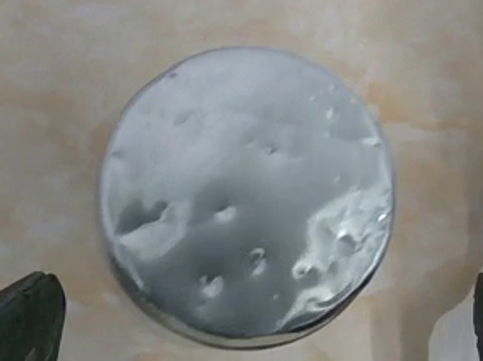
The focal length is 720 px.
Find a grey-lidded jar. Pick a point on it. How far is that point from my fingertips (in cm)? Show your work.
Where the fingertips would meet: at (265, 295), depth ≈ 14.9 cm
Grey-lidded jar: at (247, 193), depth ≈ 13.4 cm
Forward = object depth − fingertip depth = 13.4 − 14.9 = -1.5 cm
Right of the fingertips ≈ -0.3 cm
Down from the fingertips ≈ -2.1 cm
Distance = √(forward² + right² + down²) = √((-1.5)² + (-0.3)² + (-2.1)²) = 2.6 cm
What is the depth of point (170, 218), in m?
0.131
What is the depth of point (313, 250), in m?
0.133
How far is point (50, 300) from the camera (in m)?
0.144
